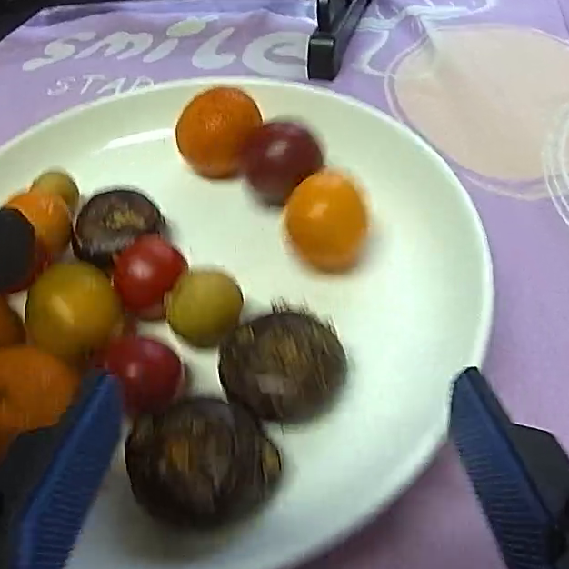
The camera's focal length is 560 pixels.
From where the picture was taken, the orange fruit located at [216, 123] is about 10.3 in away.
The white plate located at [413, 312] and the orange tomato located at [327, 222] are 1.8 in apart.
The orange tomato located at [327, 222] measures 1.4 in across.
